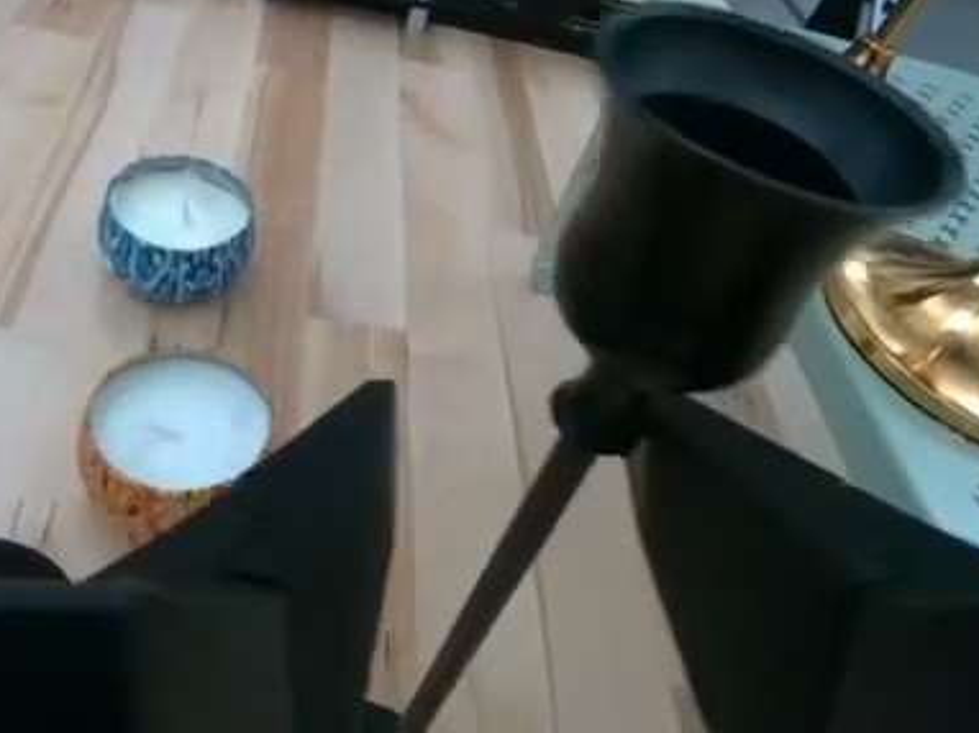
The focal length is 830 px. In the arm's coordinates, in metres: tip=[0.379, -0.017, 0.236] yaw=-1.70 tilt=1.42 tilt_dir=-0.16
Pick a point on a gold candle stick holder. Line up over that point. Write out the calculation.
Gold candle stick holder: at (939, 313)
Spot straight below the gripper: (518, 424)
Error right in the picture ~ 0.109 m
Error up in the picture ~ 0.077 m
Picture right, in the arm's axes = (cos(yaw), sin(yaw)) = (cos(-1.70), sin(-1.70)) = (-0.129, -0.992)
Picture up, in the arm's axes = (-sin(yaw), cos(yaw)) = (0.992, -0.129)
Move = error right * picture right + error up * picture up = 0.109 * (-0.129, -0.992) + 0.077 * (0.992, -0.129) = (0.062, -0.118) m
Goal = tip + move = (0.379, -0.017) + (0.062, -0.118) = (0.441, -0.135) m
Length of the move = sqrt(0.062**2 + (-0.118)**2) = 0.133 m
Lined up to begin with (within 0.02 m)? 0.133 >= 0.02, so no
